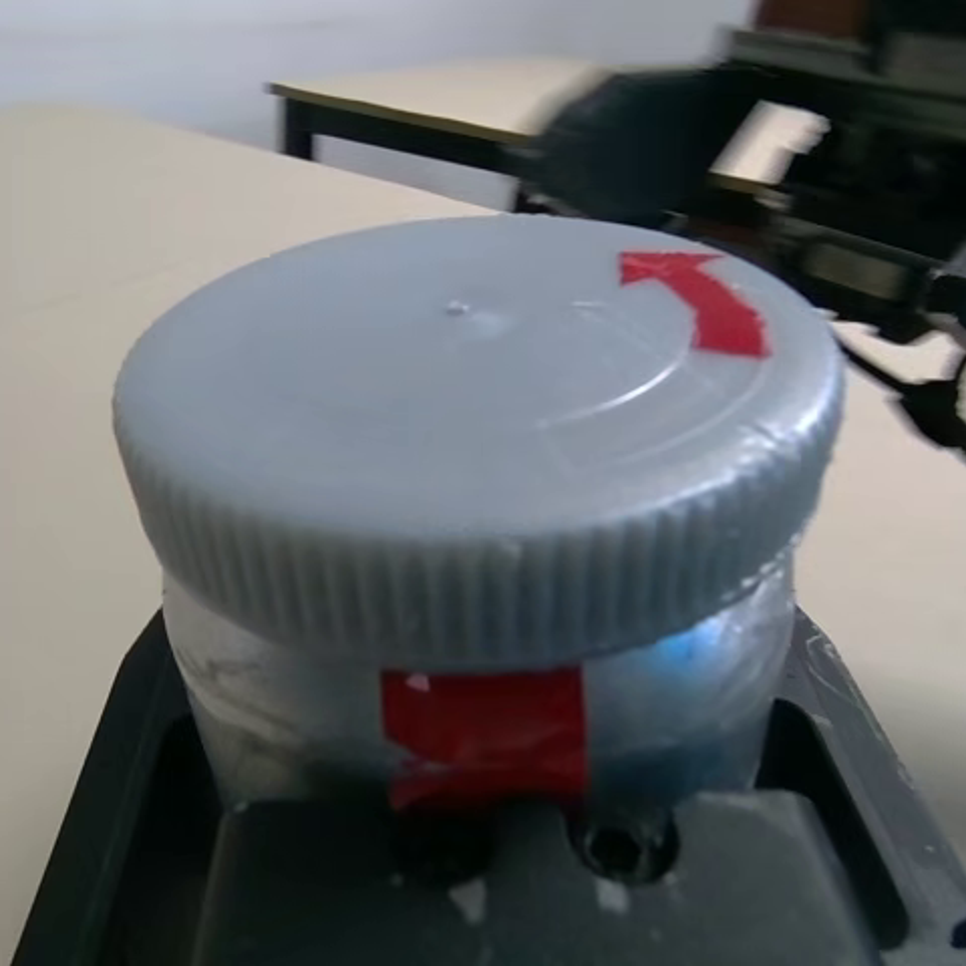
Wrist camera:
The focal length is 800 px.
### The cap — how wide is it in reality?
2.2 in

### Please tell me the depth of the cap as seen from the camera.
2.2 in

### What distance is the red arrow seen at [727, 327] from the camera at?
2.7 in

